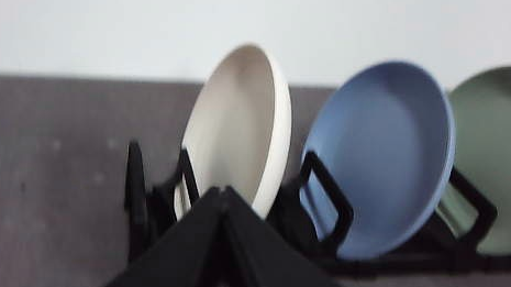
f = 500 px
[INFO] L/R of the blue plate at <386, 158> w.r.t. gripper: Right.
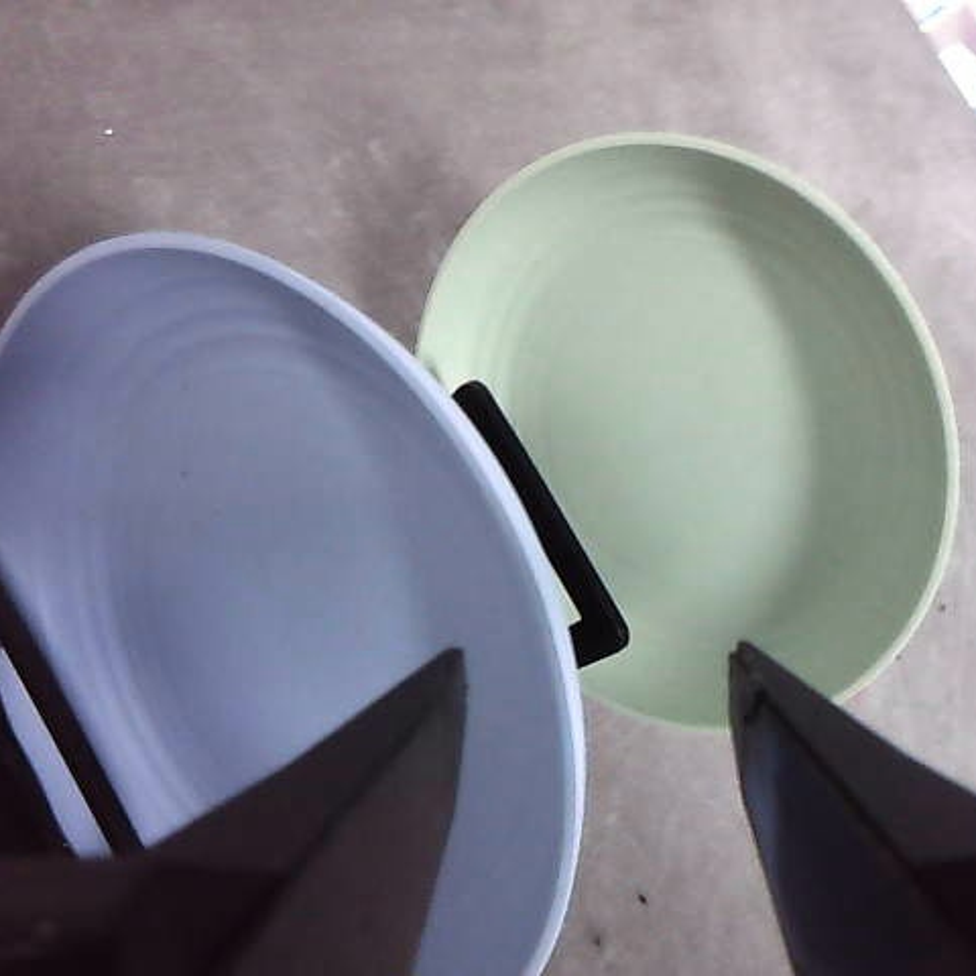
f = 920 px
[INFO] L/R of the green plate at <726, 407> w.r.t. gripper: Right.
